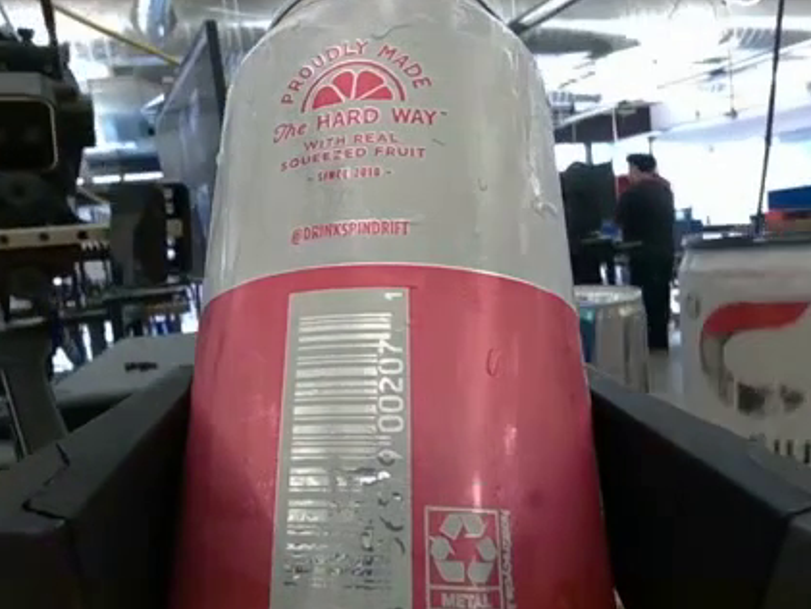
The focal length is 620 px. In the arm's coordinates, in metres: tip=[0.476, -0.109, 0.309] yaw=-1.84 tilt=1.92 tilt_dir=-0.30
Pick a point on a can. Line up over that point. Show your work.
Can: pixel (392, 318)
Going straight down, the gripper lands at: (389, 386)
Gap right in the image ~ -0.001 m
Gap up in the image ~ -0.028 m (measured in the arm's xy plane; from this camera angle, the point appears above the landing spot)
Image right, in the arm's axes = (cos(yaw), sin(yaw)) = (cos(-1.84), sin(-1.84)) = (-0.266, -0.964)
Image up, in the arm's axes = (-sin(yaw), cos(yaw)) = (0.964, -0.266)
Move = gap right * image right + gap up * image up = -0.001 * (-0.266, -0.964) + (-0.028) * (0.964, -0.266) = (-0.027, 0.008) m
New position = tip + move = (0.476, -0.109) + (-0.027, 0.008) = (0.449, -0.101) m
Distance to move = sqrt((-0.027)**2 + 0.008**2) = 0.028 m
Lined up already (within 0.02 m)? 0.028 >= 0.02, so no
